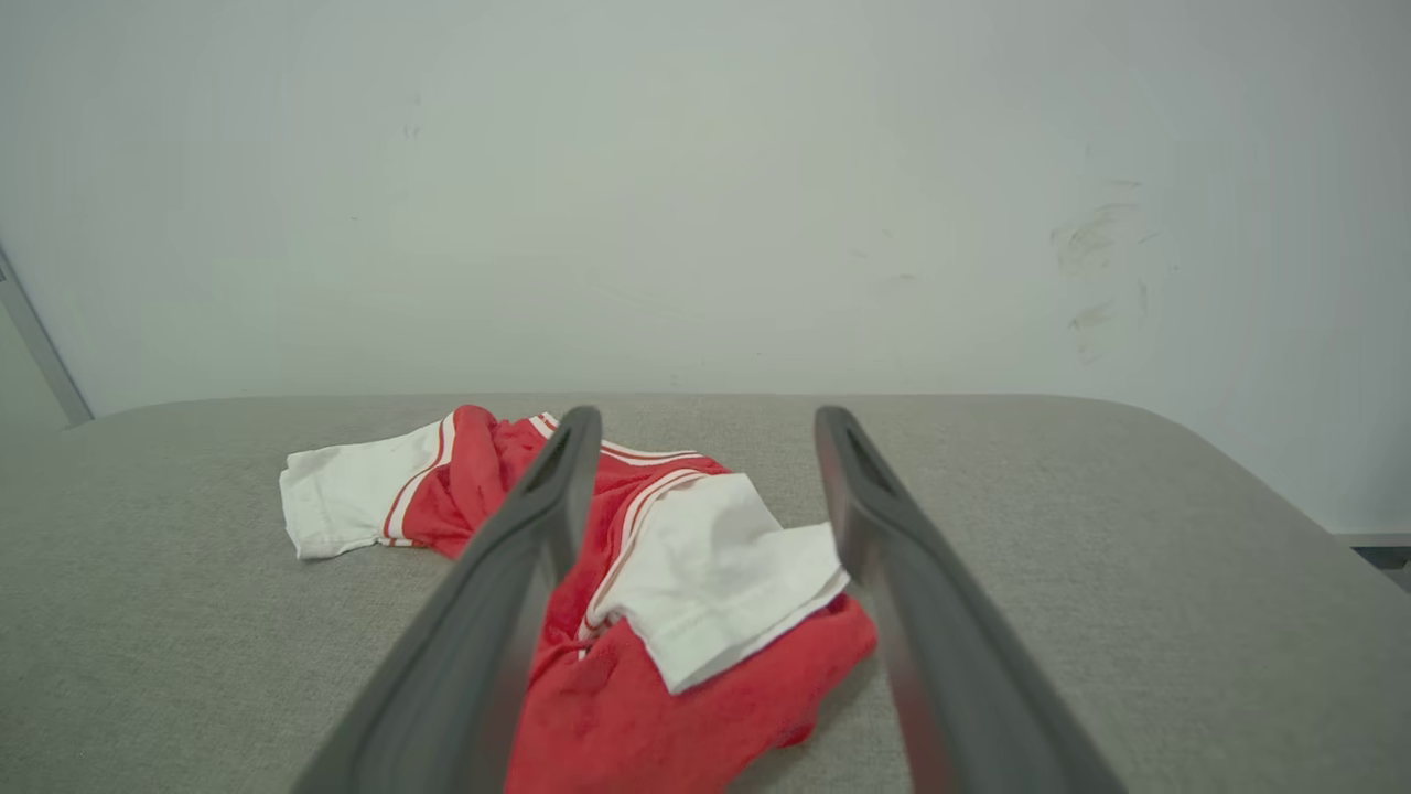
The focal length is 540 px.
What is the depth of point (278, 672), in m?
0.241
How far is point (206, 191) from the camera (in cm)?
64.9
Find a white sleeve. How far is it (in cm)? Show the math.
Pixel: (728, 577)
Edges: (644, 517), (780, 635)
Size in the image = sqrt((780 - 644)**2 + (635 - 517)**2) = 180 px
Actual size ~ 7.1 cm
Depth = focal length * actual size / size in the image = 540 * 7.1 / 180 = 21.3 cm
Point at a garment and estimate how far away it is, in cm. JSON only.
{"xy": [708, 632], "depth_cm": 18.7}
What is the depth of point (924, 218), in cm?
57.2
